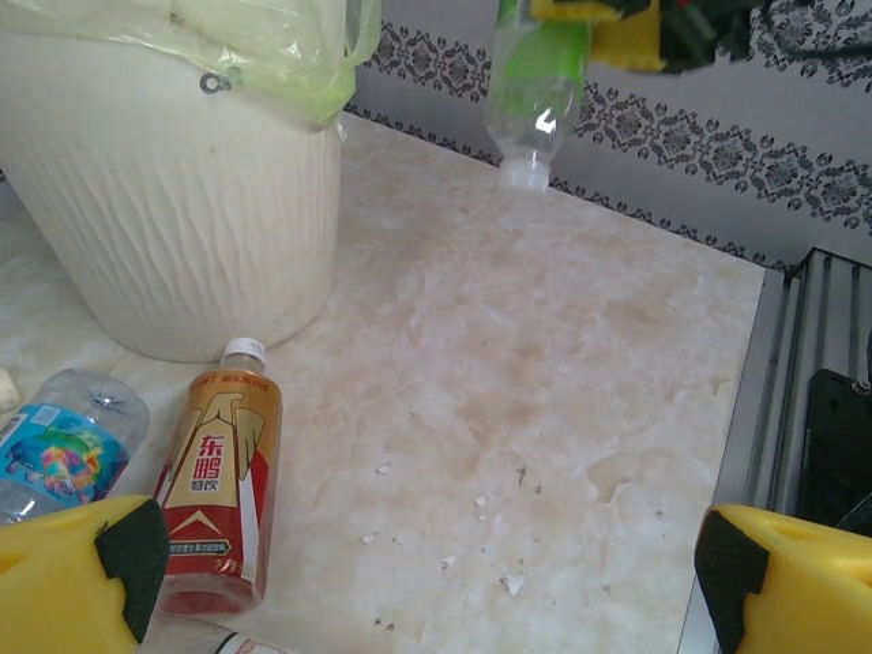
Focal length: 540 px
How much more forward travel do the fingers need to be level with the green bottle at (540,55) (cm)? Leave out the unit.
29.0
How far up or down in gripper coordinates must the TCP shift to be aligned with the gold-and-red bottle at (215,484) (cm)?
down: 13.6
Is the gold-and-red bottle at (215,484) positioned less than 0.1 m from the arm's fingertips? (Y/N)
N
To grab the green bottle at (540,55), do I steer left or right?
right
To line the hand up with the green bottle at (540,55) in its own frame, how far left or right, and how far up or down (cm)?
right: 6.5 and up: 8.1
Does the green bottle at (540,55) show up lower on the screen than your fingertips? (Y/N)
N
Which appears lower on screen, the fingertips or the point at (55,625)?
the point at (55,625)
